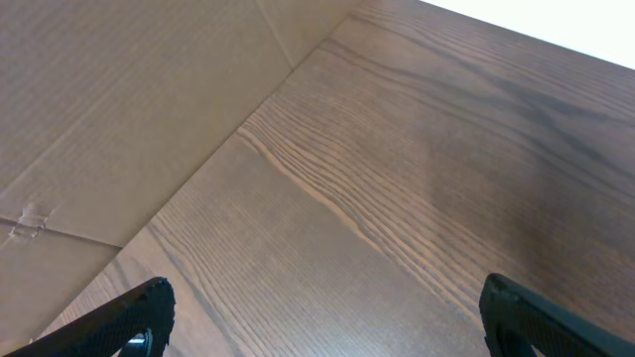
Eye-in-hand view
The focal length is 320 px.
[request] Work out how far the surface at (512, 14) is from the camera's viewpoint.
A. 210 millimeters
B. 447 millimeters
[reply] B
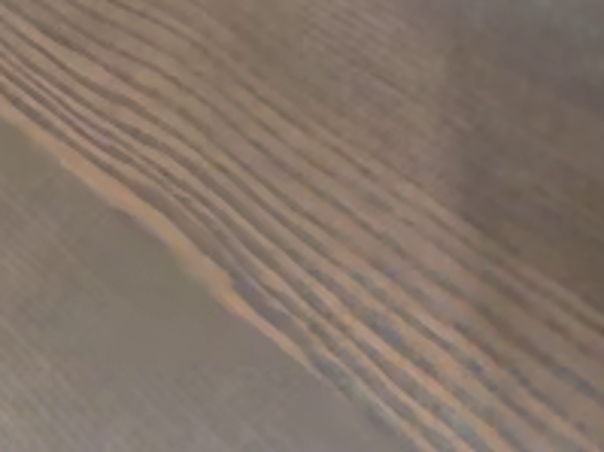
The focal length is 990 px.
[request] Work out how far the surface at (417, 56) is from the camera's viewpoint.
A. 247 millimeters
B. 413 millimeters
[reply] B
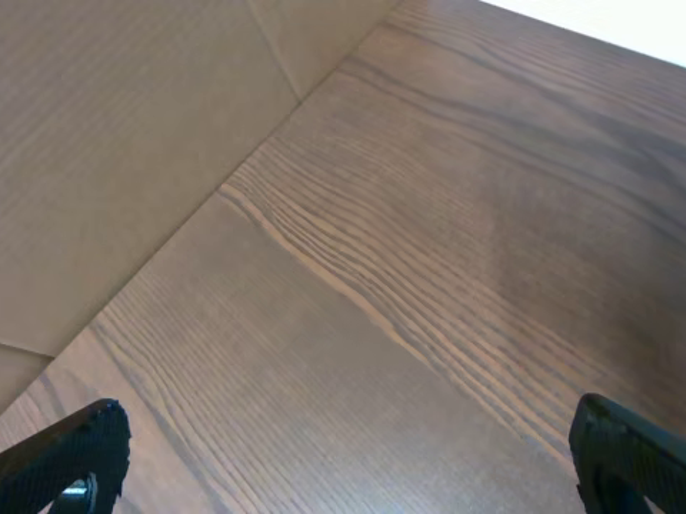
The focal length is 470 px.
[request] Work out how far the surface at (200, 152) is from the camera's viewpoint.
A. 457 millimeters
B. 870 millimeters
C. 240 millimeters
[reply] A
